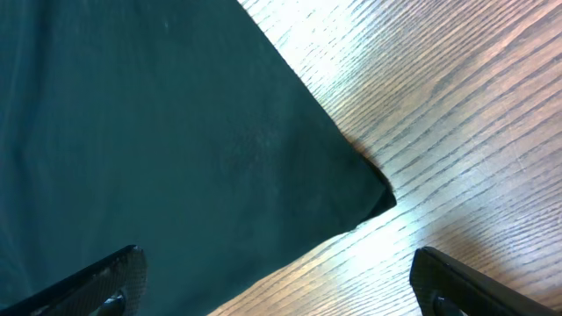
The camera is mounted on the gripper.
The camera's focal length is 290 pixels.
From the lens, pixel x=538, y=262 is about 0.21 m away.
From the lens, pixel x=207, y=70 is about 0.22 m away.
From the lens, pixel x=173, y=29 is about 0.22 m away.
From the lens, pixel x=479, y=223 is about 0.21 m away.
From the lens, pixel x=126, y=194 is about 0.28 m away.
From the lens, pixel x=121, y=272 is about 0.08 m away.
